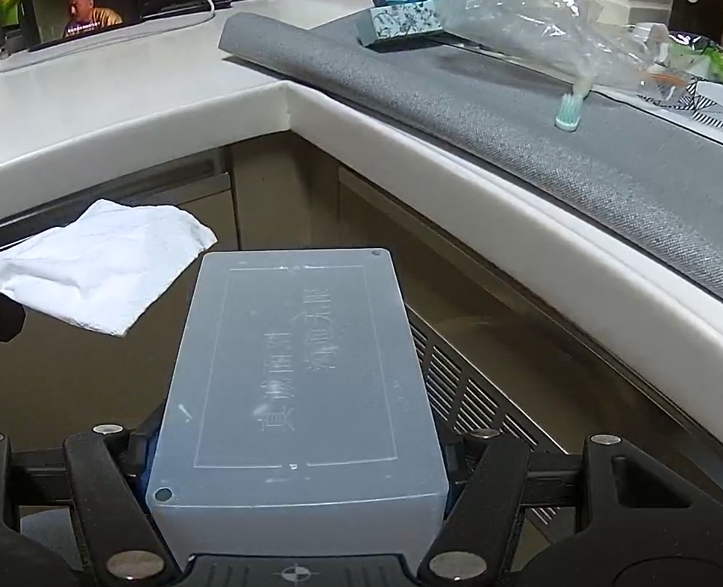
Does the point at (565, 348) appear closer to the camera than the point at (501, 486) in this picture? -> no
I want to know how far the point at (697, 467) is from the camera. [millimeters] -> 226
Give me the range from the camera to the point at (547, 24). [millimeters] -> 372
Depth-wise, which is further back, the point at (284, 12) or the point at (717, 83)? -> point at (284, 12)
